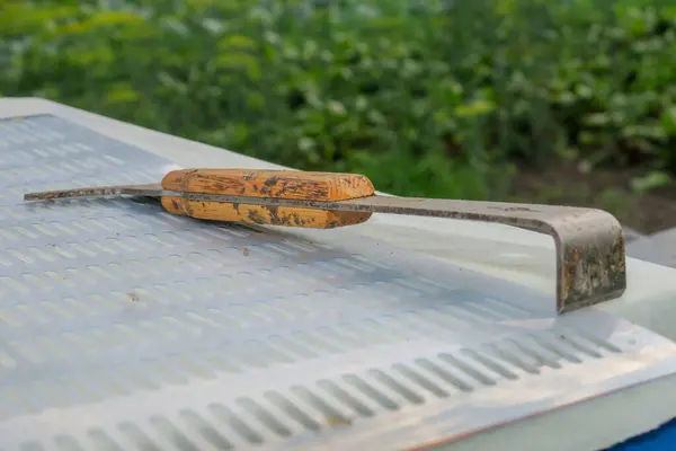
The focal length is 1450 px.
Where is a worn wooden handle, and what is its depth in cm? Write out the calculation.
Position in the image: (266, 189)
Edges: (162, 187), (372, 194)
Span in the image = sqrt((372 - 162)**2 + (194 - 187)**2) = 210 px
Physical span ~ 8.2 cm
Depth = focal length * physical span / span in the image = 1450 * 8.2 / 210 = 56.6 cm
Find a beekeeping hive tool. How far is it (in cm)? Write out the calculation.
Position in the image: (362, 201)
Edges: (24, 196), (623, 250)
Span in the image = sqrt((623 - 24)**2 + (250 - 196)**2) = 601 px
Physical span ~ 22.4 cm
Depth = focal length * physical span / span in the image = 1450 * 22.4 / 601 = 54.0 cm
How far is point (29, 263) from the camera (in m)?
0.547
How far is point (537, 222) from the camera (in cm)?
48.3
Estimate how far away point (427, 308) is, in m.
0.501
